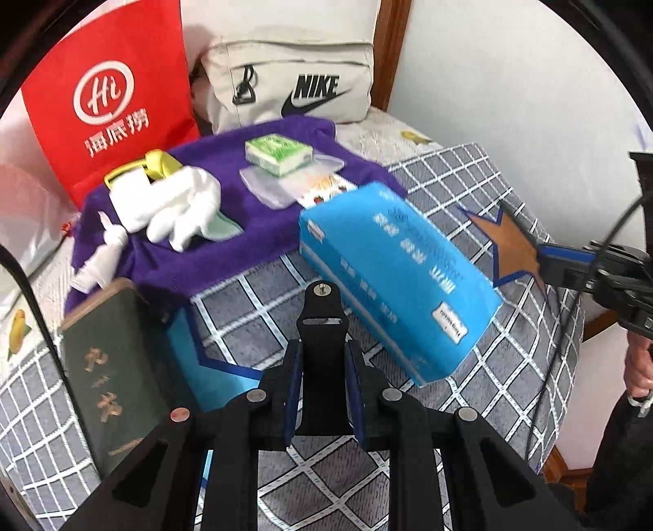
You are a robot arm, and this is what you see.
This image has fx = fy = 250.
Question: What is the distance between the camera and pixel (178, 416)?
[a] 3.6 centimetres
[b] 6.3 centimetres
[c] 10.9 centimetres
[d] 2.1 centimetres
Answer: [b]

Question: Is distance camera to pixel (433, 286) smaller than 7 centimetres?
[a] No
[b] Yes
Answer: [a]

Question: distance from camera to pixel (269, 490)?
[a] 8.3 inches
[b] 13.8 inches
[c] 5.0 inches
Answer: [c]

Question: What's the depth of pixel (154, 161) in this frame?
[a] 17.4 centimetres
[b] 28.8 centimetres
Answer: [a]

